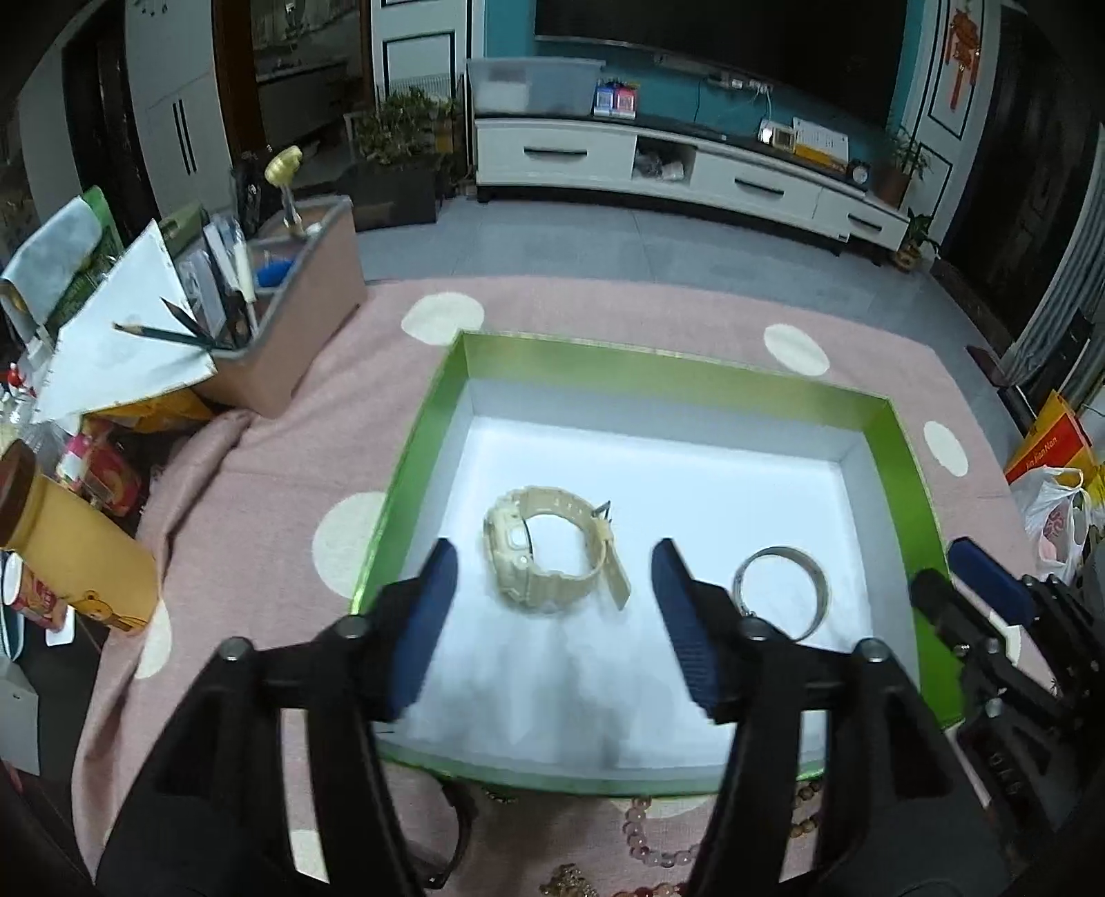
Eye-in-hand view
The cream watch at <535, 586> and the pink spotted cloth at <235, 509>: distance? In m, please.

About 0.208 m.

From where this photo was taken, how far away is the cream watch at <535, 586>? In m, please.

That's 0.180 m.

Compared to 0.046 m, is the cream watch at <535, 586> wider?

yes

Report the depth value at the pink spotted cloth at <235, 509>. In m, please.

Estimated at 0.222 m.

